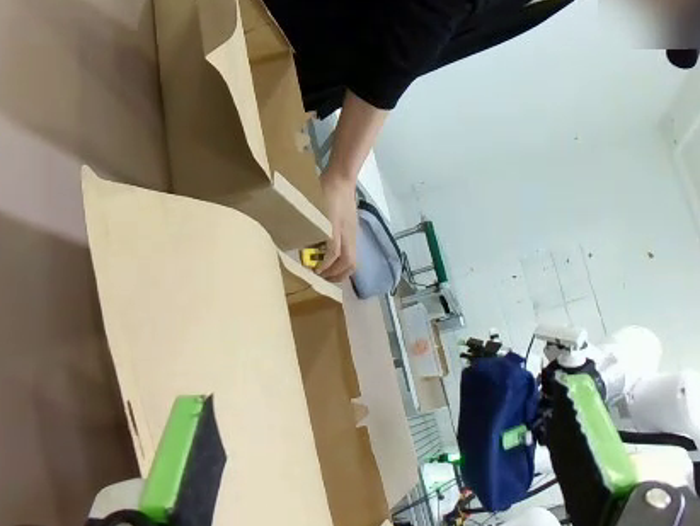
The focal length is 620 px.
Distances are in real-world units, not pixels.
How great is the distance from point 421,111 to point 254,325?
3.22 meters

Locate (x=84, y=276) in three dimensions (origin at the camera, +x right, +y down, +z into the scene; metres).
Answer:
(-0.158, 0.009, 0.346)

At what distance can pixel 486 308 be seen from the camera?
382.4 cm

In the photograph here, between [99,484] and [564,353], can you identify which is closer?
[99,484]

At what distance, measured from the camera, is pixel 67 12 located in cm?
38.1

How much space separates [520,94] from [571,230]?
1.01 metres

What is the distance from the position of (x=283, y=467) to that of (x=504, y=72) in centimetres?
323.4

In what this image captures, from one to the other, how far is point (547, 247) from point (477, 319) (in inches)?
25.81

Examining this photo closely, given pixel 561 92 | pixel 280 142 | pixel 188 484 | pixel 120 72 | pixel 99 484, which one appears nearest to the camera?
pixel 188 484

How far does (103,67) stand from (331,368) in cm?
33.2

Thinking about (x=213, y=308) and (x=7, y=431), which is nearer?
(x=7, y=431)

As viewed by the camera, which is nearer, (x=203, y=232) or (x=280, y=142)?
(x=203, y=232)

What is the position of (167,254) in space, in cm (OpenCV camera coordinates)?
(-9.0, -0.4, 29.6)

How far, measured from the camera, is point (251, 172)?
1.550 feet

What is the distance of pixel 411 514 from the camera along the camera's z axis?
6.973 ft

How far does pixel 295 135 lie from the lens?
662 millimetres

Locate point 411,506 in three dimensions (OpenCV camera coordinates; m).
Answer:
(0.219, 0.879, 2.110)

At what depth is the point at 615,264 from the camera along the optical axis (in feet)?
12.46

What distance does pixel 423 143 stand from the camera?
3701 millimetres

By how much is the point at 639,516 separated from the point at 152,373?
0.689ft

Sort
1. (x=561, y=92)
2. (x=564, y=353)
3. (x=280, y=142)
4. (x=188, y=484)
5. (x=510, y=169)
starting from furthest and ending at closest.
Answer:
1. (x=510, y=169)
2. (x=561, y=92)
3. (x=564, y=353)
4. (x=280, y=142)
5. (x=188, y=484)

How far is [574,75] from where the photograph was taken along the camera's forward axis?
130.91 inches

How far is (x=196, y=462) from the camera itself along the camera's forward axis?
119 mm
